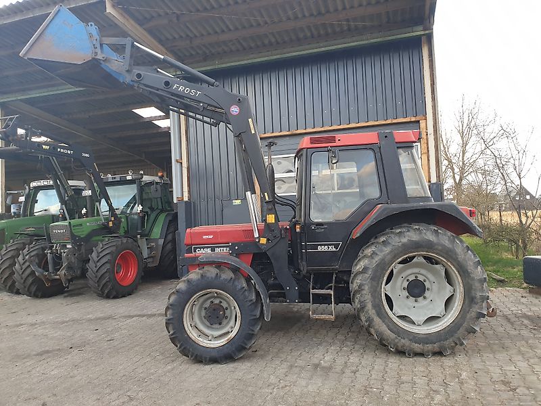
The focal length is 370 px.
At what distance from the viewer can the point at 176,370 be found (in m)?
3.62

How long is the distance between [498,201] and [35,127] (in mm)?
16538

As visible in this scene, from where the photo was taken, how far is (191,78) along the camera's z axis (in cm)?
796

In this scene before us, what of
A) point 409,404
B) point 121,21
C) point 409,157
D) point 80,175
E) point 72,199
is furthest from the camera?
point 80,175

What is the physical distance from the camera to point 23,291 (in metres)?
7.28

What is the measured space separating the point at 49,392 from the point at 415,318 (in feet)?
11.6

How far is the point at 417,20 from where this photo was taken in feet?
23.8

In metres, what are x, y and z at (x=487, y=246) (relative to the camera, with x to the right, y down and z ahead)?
(5.89, 1.18, 9.99)

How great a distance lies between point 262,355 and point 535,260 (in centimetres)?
460

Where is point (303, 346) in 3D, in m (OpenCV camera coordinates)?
(0.37, 1.61, 4.14)

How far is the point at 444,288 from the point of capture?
3.75m

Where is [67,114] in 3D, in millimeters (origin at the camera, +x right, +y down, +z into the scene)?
(-7060, -3089, 12805)

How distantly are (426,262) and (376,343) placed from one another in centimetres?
108

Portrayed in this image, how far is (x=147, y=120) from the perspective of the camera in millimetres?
13281

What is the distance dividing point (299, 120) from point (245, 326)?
5505mm

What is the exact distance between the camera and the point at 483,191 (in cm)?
1332

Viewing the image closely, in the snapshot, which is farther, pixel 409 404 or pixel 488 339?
pixel 488 339

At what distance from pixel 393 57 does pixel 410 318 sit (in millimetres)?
5838

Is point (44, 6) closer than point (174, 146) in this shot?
Yes

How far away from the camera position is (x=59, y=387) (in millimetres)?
3400

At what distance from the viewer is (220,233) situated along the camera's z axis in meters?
4.35

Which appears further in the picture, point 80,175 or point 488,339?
point 80,175

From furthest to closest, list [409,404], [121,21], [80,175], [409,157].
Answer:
[80,175], [121,21], [409,157], [409,404]
